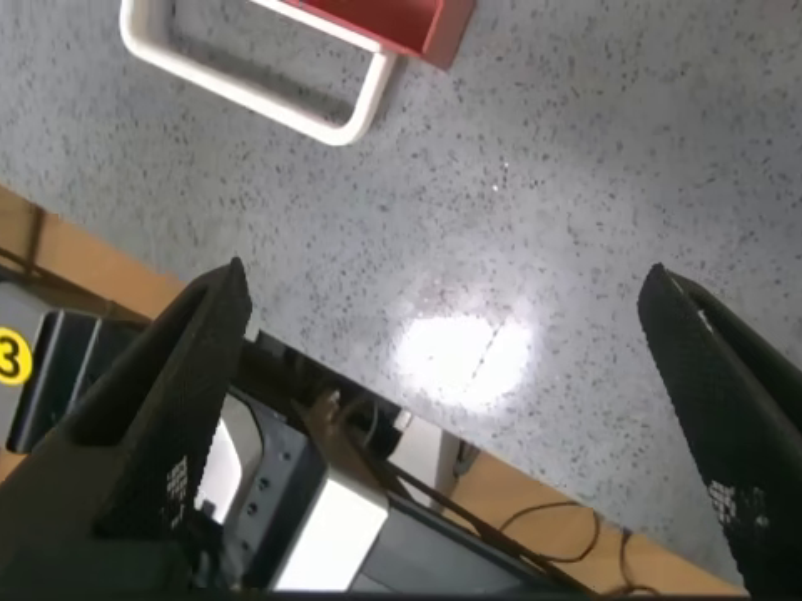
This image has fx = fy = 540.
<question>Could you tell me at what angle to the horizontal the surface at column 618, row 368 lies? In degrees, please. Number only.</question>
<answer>0</answer>
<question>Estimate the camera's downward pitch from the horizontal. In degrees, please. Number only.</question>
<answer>69</answer>
